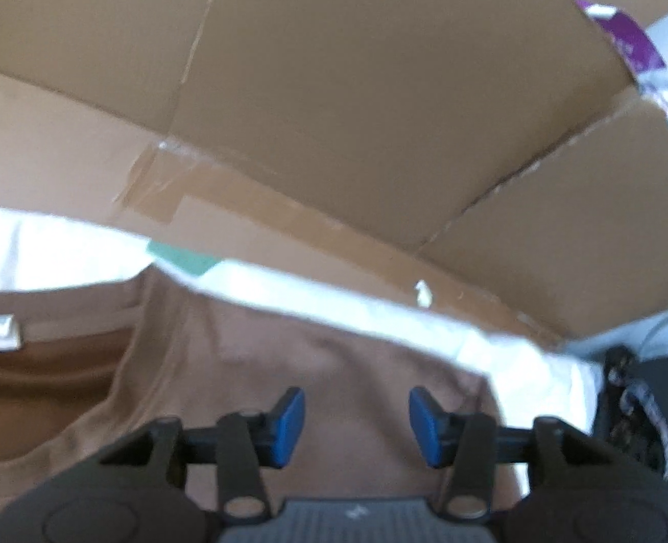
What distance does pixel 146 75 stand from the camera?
0.604 feet

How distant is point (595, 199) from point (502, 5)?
0.134 m

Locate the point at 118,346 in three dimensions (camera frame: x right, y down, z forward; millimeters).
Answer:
(-100, 32, 151)

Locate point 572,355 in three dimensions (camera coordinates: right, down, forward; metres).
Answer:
(0.278, 0.093, 0.370)

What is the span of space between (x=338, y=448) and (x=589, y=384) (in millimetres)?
314

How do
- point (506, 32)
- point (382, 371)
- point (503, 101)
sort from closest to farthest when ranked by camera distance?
1. point (506, 32)
2. point (503, 101)
3. point (382, 371)

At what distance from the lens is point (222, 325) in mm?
177

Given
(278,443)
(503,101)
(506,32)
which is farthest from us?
(503,101)

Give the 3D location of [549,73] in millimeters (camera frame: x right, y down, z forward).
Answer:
(103, -101, 145)

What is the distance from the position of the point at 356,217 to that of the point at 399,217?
0.100 feet

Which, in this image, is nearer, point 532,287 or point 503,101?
point 503,101

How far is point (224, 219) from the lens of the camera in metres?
0.236

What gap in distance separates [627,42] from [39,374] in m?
0.309

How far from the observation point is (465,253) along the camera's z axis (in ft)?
0.919

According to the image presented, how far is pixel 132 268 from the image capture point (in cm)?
17.5

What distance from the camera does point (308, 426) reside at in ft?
0.600

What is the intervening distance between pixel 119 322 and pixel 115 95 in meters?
0.149

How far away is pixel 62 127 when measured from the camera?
0.193 metres

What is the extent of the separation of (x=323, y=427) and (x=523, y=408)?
169 millimetres

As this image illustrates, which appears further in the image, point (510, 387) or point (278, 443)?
point (510, 387)

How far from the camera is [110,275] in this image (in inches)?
6.57

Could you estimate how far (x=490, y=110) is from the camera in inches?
6.90

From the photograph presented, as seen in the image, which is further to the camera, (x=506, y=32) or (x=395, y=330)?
(x=395, y=330)
